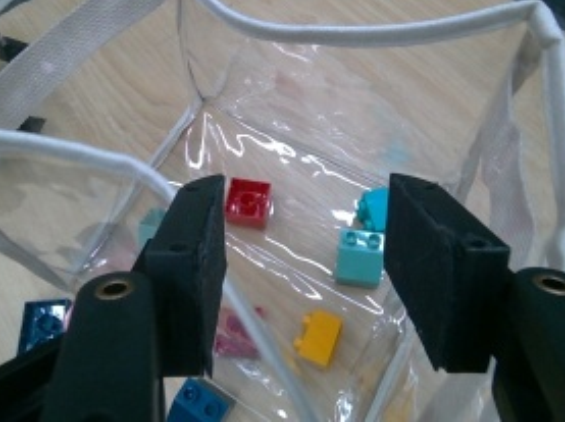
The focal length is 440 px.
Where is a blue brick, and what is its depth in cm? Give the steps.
Location: (357, 261)
Opposite edges: (357, 284), (362, 231)
Apparent span = sqrt((362 - 357)**2 + (284 - 231)**2) = 53 px
Real span ~ 3.8 cm
Distance from the camera = focal length * real span / apparent span = 440 * 3.8 / 53 = 31.5 cm
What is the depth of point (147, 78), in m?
0.425
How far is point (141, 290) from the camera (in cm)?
6.7
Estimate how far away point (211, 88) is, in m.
0.414
